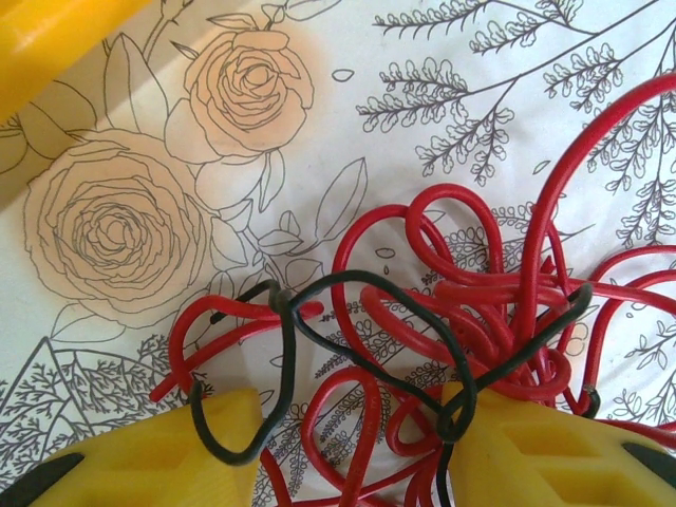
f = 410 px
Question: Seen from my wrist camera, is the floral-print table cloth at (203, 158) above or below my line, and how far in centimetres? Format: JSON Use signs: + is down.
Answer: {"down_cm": -5.2}

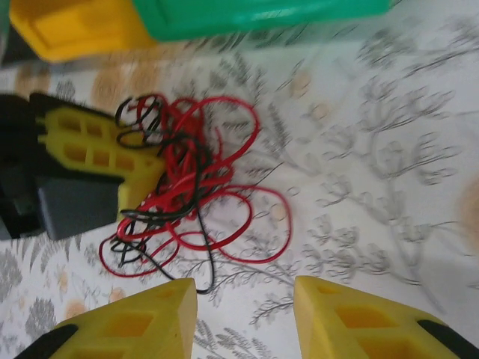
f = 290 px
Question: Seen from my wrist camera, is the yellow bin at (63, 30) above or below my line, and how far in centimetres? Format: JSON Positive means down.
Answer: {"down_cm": -8.0}

